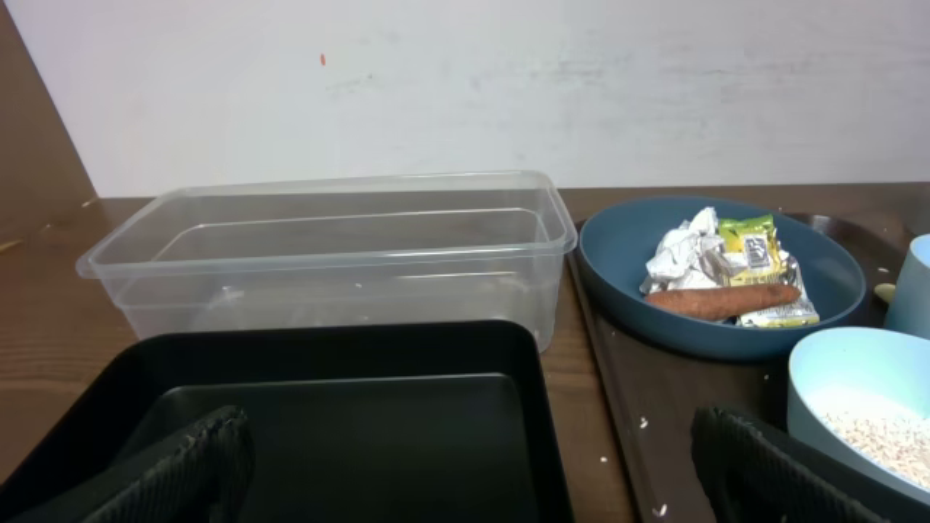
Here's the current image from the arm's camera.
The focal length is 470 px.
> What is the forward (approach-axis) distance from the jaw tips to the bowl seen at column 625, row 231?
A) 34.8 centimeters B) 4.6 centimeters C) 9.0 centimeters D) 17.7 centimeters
A
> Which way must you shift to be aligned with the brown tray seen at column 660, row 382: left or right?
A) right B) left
A
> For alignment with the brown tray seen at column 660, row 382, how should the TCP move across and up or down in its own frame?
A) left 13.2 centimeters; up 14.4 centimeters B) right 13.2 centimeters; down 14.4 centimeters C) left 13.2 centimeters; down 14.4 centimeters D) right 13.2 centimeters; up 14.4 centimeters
B
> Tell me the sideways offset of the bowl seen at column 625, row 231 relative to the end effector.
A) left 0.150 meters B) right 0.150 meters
B
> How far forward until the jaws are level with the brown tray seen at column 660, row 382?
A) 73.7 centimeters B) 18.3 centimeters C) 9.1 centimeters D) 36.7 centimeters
B
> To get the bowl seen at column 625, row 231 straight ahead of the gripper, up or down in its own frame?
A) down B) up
A
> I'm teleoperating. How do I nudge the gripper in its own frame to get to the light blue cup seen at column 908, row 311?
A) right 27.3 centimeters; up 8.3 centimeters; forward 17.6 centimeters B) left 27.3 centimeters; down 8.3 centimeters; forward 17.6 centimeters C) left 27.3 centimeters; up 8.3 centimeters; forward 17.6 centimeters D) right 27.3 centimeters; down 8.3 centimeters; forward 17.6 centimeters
D
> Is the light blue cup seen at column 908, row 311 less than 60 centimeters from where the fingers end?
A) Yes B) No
A
